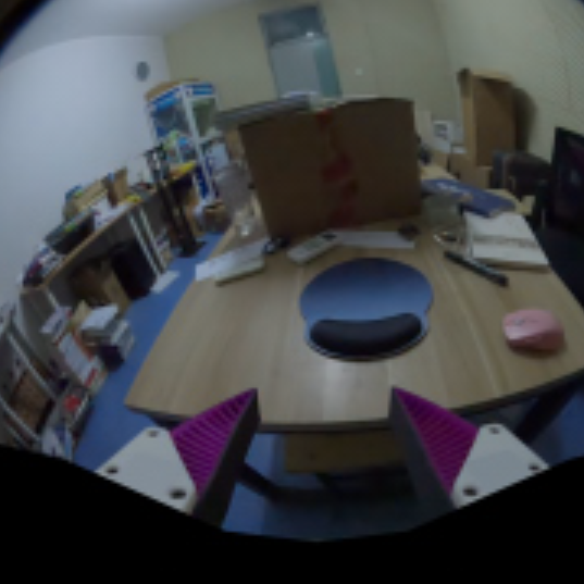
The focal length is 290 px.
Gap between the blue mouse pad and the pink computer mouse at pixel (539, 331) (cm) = 11
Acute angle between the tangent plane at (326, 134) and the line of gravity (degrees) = 2
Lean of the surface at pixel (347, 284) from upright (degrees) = 89
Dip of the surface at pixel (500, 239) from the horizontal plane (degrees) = 1
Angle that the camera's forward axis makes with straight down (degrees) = 55
